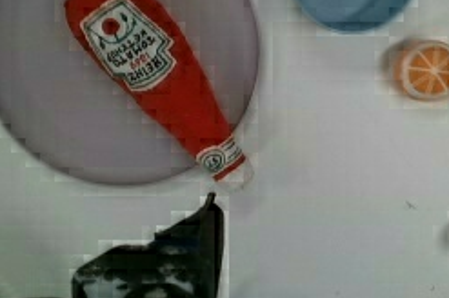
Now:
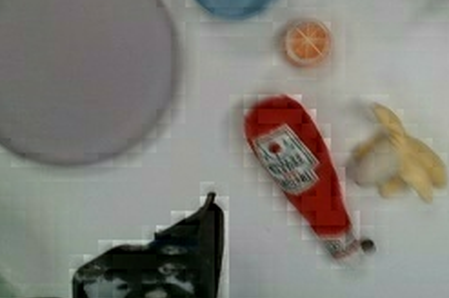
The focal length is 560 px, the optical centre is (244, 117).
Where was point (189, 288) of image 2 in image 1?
on the gripper
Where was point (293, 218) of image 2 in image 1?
hidden
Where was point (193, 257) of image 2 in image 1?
on the gripper
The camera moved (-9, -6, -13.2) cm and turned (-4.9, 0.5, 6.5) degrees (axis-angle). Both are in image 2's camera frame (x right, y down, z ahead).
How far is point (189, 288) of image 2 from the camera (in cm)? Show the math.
In image 1: it moves with the camera, so can't triangulate
Depth ≈ 11.0 cm
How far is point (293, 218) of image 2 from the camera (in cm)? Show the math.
In image 1: hidden, so can't triangulate
Depth ≈ 63.5 cm
